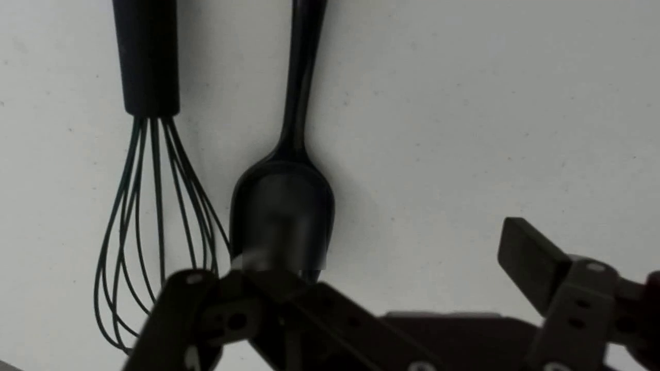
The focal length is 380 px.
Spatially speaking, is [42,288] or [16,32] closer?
[16,32]

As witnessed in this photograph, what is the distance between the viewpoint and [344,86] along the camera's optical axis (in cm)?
17.9

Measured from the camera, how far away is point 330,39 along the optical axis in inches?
6.64

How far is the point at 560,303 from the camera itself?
92mm

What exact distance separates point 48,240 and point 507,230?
247 millimetres

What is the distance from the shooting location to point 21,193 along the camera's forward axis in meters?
0.206

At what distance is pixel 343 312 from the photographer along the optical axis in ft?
0.288

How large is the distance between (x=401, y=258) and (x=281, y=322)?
0.473 feet

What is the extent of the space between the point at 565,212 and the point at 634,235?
0.166 ft

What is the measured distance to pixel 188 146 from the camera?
7.56 inches

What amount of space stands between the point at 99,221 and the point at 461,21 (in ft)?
0.707

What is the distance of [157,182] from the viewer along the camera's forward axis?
199 millimetres

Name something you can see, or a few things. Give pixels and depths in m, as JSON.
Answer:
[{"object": "black spoon", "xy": [283, 177], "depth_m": 0.185}]

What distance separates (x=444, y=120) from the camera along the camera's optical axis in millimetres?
188

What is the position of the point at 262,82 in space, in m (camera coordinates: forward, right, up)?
(0.177, -0.032, 0.049)

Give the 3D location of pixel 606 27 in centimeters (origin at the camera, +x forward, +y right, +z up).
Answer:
(16.9, 12.2, 7.1)

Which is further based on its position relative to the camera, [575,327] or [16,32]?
[16,32]
